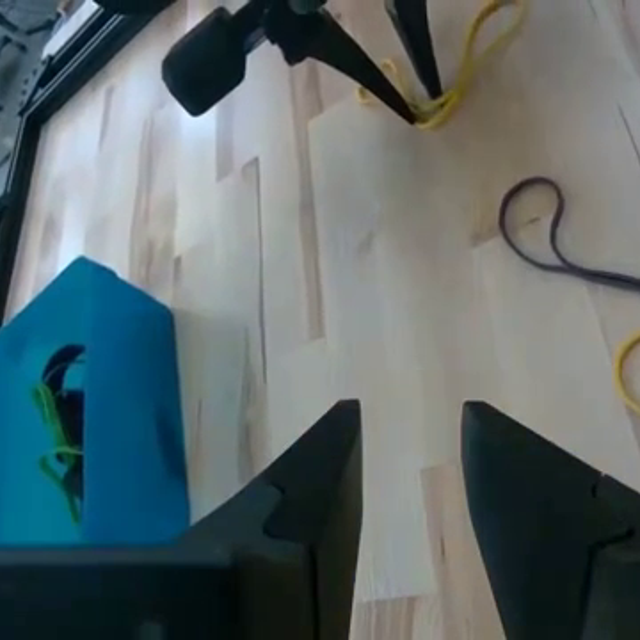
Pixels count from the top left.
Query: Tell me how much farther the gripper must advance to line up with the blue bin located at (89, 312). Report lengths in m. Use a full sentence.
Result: Depth-wise, along the approach, the blue bin located at (89, 312) lies in front of the fingers by 0.215 metres.
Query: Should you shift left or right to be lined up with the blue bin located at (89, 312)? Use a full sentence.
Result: The lateral correction needed for the blue bin located at (89, 312) is to the left.
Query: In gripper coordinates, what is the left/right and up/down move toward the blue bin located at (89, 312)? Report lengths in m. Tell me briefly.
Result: You'd move 0.166 metres to the left and 0.049 metres down.
